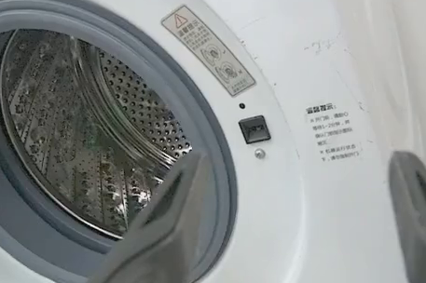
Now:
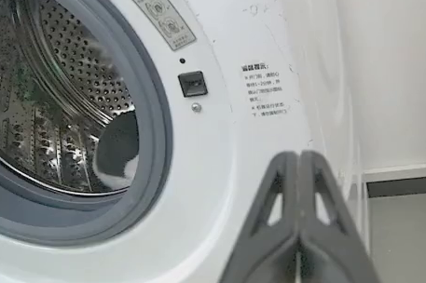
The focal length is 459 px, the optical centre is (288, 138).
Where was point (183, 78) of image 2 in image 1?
[244, 124]
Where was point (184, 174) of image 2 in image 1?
[250, 225]
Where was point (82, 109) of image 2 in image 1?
[145, 151]
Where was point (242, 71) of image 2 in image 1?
[307, 113]
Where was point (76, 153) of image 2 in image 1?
[142, 196]
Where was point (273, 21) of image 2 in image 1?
[338, 57]
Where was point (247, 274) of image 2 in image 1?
on the gripper
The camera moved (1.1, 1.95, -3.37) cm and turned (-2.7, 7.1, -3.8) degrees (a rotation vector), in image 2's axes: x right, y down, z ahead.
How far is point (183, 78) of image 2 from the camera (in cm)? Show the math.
In image 1: (244, 124)
Lens distortion: small
Without the rotation = (244, 124) rotated by (2.7, -7.1, 3.8) degrees = (187, 97)
Disparity in y = 97 - 78 = 19 px
Pixels from centre = 97 - 138 = -41 px
Depth = (focal length × move down - pixels from centre × move ahead) / disparity = (459 × 1.95 - (-41) × (-3.37)) / 19 = (895.05 - 138.17) / 19 = 756.88 / 19 = 39.8 cm
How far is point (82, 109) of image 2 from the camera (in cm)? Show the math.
In image 1: (145, 151)
Lens distortion: small
Without the rotation = (145, 151) rotated by (2.7, -7.1, 3.8) degrees = (80, 118)
Disparity in y = 118 - 109 = 9 px, too small to triangulate
Depth ≈ 73.9 cm
